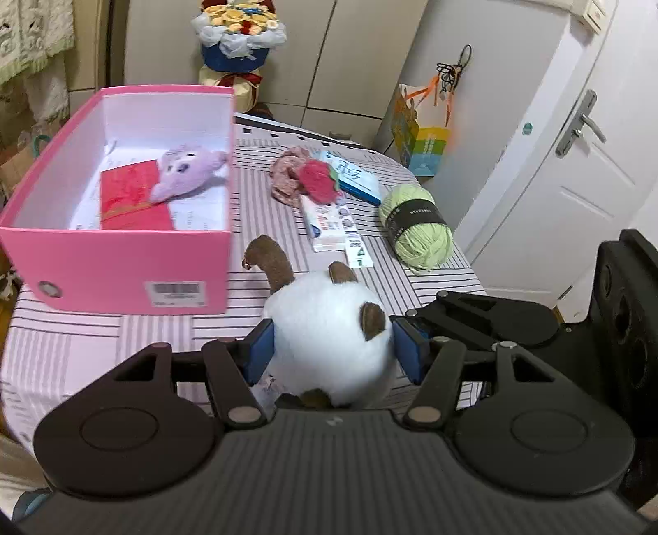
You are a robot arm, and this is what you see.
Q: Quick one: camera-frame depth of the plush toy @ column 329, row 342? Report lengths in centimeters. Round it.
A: About 13 cm
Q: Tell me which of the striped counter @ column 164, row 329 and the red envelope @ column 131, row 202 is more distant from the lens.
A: The red envelope
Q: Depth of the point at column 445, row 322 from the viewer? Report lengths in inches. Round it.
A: About 7 in
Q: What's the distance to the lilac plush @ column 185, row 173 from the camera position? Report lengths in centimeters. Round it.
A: About 33 cm
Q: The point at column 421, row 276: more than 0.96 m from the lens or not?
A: Nope
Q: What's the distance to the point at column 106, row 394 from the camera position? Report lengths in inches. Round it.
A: About 2 in
